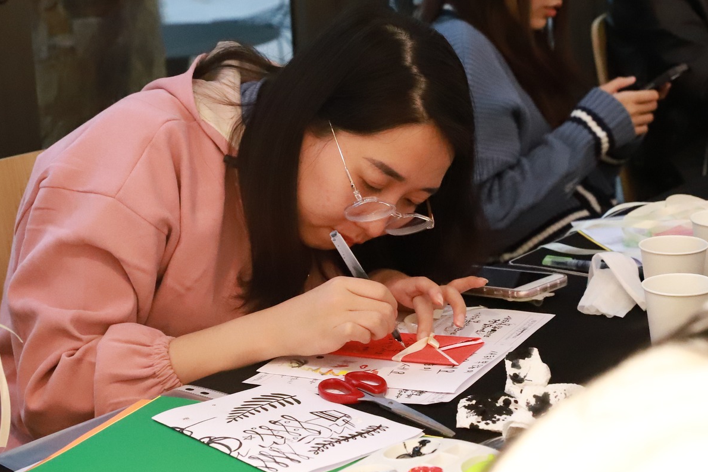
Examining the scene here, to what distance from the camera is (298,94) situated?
60.8 inches

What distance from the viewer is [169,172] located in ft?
5.08

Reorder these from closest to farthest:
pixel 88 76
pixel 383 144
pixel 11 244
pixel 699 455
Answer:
pixel 699 455, pixel 383 144, pixel 11 244, pixel 88 76

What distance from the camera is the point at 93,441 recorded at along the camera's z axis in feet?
3.84

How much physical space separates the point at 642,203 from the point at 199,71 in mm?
803

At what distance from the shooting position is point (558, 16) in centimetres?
262

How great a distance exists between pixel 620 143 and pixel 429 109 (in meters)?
0.99

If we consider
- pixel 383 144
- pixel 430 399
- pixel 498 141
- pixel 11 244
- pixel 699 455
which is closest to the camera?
pixel 699 455

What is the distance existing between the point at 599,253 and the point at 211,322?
57 centimetres

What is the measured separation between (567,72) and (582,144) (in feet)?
0.84

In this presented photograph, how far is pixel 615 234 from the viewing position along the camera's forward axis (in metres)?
1.82

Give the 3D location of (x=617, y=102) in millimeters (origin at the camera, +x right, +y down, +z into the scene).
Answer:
(573, -290, 2398)

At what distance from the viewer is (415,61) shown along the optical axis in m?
1.56

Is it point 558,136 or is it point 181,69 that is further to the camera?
point 181,69

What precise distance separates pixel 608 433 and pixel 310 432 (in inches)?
31.3

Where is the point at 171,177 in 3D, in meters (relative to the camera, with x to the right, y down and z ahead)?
(-0.26, -0.08, 1.55)

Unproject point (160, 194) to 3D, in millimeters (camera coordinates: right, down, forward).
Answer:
(-267, -57, 1529)

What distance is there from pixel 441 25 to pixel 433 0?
0.46ft

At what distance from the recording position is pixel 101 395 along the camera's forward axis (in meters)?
1.36

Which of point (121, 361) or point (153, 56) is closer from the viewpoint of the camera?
point (121, 361)

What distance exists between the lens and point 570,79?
255 centimetres

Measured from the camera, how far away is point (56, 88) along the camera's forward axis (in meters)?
2.63
